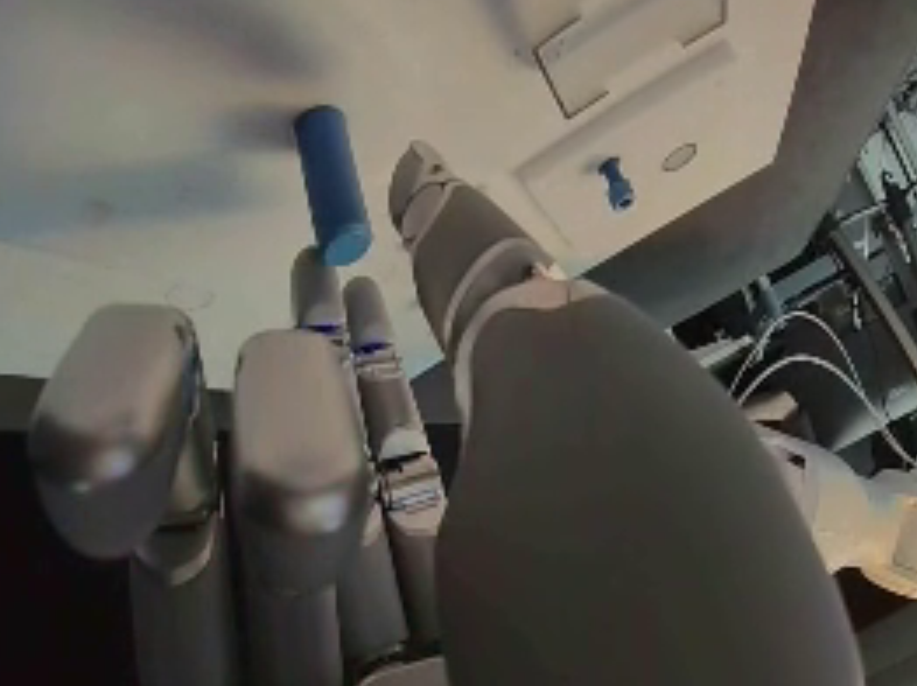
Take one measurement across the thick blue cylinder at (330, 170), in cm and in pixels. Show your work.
Physical size ~ 4.0 cm
Edge pixels: (319, 110), (348, 265)
Size in the image = sqrt((348 - 319)**2 + (265 - 110)**2) = 158 px
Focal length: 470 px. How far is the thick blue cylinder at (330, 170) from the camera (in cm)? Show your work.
Depth = focal length * physical size / size in the image = 470 * 4.0 / 158 = 11.9 cm
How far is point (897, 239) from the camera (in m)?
0.69
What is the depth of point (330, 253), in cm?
12.1
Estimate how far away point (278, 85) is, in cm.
12.1
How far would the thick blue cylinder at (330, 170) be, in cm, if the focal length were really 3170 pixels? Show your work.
Depth = focal length * physical size / size in the image = 3170 * 4.0 / 158 = 80.3 cm
